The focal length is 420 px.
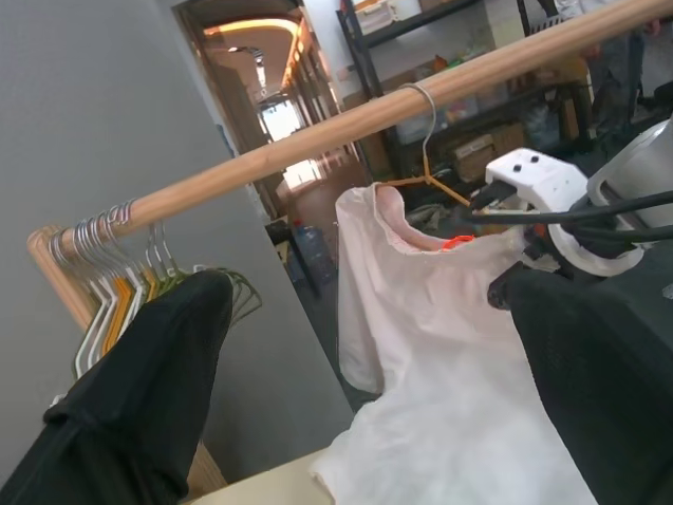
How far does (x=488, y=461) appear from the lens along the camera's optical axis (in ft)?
1.18

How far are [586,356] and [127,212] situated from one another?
1.469 feet

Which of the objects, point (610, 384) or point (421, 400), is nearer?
point (610, 384)

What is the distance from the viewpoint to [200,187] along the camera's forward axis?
0.42 metres

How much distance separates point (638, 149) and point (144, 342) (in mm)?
295

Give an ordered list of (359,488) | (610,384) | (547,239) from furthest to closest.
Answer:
(359,488)
(547,239)
(610,384)

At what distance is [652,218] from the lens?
25.3cm

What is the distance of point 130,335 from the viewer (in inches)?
2.72

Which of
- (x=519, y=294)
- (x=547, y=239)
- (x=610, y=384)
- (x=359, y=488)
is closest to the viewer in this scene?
(x=610, y=384)

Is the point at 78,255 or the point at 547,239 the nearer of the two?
the point at 547,239

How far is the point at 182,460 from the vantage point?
7.1 centimetres

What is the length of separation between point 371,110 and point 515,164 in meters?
0.13

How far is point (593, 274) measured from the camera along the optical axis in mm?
282

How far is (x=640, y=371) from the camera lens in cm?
6.1

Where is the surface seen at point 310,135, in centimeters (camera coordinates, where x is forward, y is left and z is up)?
(39.9, 2.5, 11.2)

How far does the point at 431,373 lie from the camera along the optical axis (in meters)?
0.45

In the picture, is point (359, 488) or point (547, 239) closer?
point (547, 239)

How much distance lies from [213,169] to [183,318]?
377 mm

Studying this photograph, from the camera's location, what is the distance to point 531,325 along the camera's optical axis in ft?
0.29

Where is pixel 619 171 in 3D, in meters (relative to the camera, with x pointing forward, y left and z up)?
(0.262, -0.179, 0.051)

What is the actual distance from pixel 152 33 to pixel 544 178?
0.86 metres

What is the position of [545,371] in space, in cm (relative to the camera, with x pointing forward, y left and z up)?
(8.5, -4.3, -2.4)

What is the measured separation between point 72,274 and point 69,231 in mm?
46
